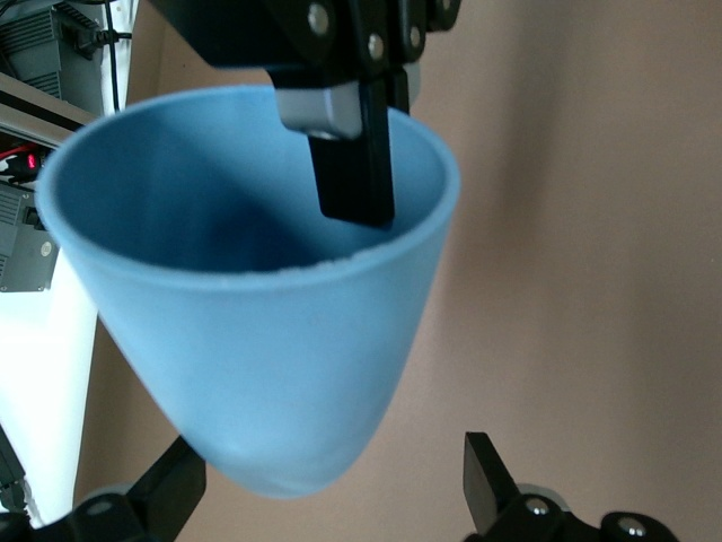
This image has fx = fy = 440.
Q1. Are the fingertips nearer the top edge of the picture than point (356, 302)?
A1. No.

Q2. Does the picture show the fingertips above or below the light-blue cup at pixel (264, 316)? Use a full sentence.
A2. In the picture, the fingertips are below the light-blue cup at pixel (264, 316).

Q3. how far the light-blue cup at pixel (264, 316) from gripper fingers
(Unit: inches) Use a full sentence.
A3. The gap between the jaw tips and the light-blue cup at pixel (264, 316) is about 3.6 inches.

